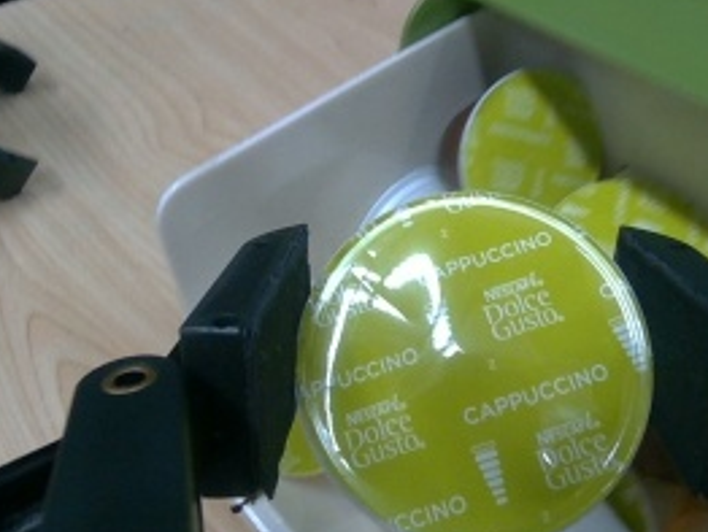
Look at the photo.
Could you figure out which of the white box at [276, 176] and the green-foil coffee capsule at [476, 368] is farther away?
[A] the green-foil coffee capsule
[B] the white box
[B] the white box
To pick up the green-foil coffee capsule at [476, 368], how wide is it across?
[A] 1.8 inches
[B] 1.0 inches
[A] 1.8 inches
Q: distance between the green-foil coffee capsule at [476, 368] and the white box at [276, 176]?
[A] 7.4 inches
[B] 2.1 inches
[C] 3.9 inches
[C] 3.9 inches
